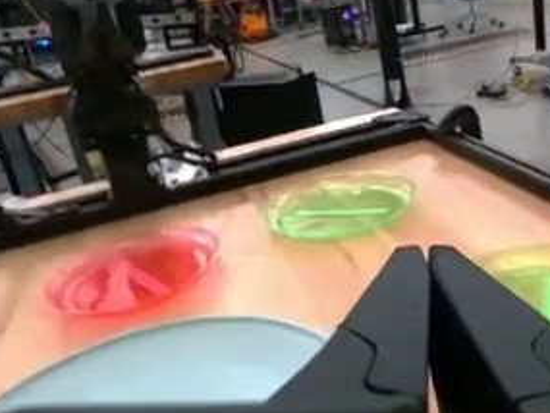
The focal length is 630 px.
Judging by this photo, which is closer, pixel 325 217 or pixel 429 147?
pixel 325 217

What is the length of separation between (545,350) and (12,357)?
510mm

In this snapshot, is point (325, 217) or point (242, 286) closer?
point (242, 286)

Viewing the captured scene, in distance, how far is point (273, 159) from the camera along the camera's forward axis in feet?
2.66

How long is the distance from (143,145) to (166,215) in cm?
8.4

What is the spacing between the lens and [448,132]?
786mm

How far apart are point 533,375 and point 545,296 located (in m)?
0.39

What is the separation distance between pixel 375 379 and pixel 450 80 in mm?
4539

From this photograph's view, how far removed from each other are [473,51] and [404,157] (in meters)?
4.47

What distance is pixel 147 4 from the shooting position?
1.926 feet

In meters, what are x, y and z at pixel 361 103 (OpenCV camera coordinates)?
(0.513, -0.601, 3.595)

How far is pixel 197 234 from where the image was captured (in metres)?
0.66

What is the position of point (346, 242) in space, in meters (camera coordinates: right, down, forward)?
(0.067, 0.033, 0.573)

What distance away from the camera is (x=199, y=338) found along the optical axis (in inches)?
17.55

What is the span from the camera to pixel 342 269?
1.722 ft

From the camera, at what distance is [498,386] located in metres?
0.06

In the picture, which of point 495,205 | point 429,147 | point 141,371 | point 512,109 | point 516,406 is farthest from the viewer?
point 512,109

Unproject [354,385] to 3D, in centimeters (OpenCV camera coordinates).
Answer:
(0.8, 1.8, 6.3)

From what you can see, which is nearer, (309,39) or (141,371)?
(141,371)

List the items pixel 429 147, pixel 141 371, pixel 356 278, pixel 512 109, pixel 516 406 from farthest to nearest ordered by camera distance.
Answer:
pixel 512 109 → pixel 429 147 → pixel 356 278 → pixel 141 371 → pixel 516 406

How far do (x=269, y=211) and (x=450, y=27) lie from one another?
4726mm

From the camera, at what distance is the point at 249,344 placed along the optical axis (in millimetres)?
426

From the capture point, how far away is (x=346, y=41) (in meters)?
4.88
